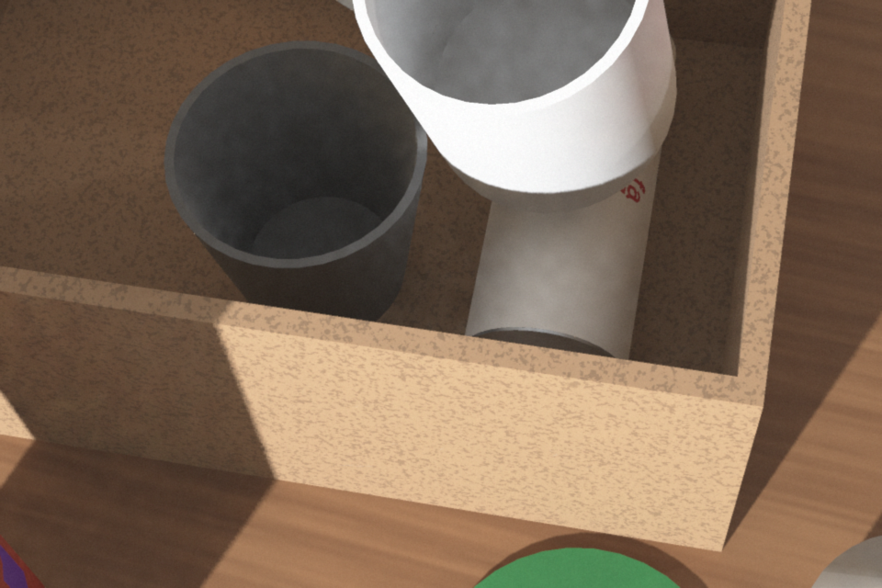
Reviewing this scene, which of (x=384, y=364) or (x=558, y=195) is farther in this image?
(x=558, y=195)

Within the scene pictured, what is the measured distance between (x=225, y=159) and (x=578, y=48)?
12.2cm

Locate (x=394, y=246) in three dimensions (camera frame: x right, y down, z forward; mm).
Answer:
(-15, -15, 550)

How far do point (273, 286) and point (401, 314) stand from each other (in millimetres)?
71

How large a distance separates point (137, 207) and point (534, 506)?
0.18 metres

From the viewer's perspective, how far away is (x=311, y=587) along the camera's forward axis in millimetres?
564

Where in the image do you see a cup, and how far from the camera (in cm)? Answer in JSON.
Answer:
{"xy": [301, 177], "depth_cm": 61.1}

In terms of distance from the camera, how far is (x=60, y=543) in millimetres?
576

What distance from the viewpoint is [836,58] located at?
644 millimetres

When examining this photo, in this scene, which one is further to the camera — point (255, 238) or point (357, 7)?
point (255, 238)

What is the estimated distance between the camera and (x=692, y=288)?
601mm

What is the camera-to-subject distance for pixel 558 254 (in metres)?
0.55

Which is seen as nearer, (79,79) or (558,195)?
(558,195)

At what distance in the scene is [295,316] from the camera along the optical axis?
0.47 meters

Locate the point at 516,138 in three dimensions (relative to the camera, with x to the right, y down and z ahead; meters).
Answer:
(0.020, -0.042, 0.468)

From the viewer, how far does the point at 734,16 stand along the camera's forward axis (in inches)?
24.76

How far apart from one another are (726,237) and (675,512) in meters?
0.12

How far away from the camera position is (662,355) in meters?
0.59
